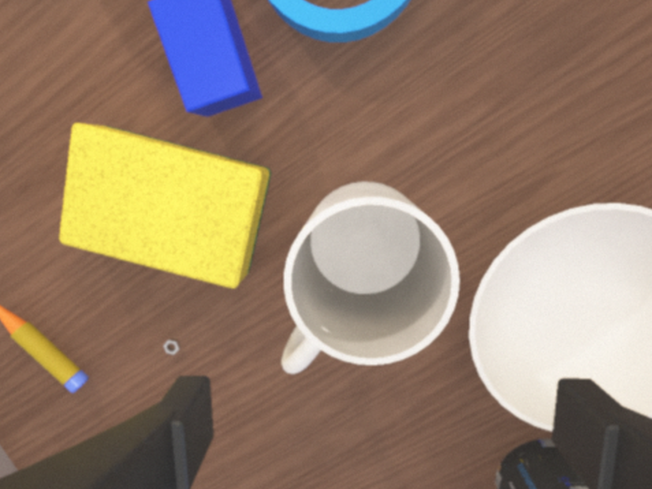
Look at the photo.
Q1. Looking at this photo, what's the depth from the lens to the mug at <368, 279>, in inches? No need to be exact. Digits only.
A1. 12

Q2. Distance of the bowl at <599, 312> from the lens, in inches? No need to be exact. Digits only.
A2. 12

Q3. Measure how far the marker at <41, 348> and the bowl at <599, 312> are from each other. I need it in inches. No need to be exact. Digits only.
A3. 15

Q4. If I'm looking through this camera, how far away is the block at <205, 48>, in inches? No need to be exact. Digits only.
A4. 10

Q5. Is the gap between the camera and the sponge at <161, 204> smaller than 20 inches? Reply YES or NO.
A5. YES

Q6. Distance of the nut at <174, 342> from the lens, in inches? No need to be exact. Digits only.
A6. 13

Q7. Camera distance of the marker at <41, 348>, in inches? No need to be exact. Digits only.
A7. 13

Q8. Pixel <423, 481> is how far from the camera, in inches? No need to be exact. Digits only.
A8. 13

